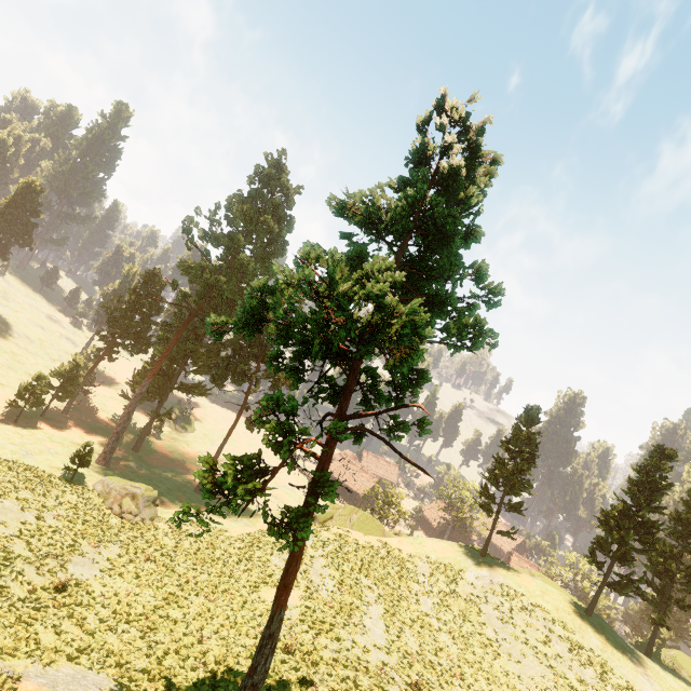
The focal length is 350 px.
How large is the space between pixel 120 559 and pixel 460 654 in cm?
2378

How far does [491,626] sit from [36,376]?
52.3 metres

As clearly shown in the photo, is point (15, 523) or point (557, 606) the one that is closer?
point (15, 523)

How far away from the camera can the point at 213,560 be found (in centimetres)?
2631

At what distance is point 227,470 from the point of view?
8023 mm

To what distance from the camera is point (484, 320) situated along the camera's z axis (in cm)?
1142

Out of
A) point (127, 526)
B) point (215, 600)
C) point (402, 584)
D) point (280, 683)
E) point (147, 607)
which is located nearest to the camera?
point (280, 683)

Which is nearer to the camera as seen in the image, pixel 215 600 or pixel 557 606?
pixel 215 600

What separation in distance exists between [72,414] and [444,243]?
2352 inches

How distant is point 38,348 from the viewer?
67.8 m

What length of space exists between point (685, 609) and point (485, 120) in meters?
44.7

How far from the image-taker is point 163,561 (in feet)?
80.0

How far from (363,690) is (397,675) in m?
3.65

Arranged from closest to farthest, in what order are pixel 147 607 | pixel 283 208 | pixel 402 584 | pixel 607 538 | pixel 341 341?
pixel 341 341
pixel 147 607
pixel 402 584
pixel 607 538
pixel 283 208

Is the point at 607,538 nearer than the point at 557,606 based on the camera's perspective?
No

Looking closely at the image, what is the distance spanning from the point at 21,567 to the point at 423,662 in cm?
2263

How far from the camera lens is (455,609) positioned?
28.5m

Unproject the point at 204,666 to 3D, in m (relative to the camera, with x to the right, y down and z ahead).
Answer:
(-6.25, 14.25, 15.33)

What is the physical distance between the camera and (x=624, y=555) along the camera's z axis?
95.5 ft

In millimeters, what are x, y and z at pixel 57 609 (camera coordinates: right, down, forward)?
(-12238, 11228, 14695)

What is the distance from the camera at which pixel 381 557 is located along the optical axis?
31.4 m

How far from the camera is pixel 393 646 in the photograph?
840 inches

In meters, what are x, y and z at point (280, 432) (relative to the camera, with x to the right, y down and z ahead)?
(-1.72, 2.29, 9.12)
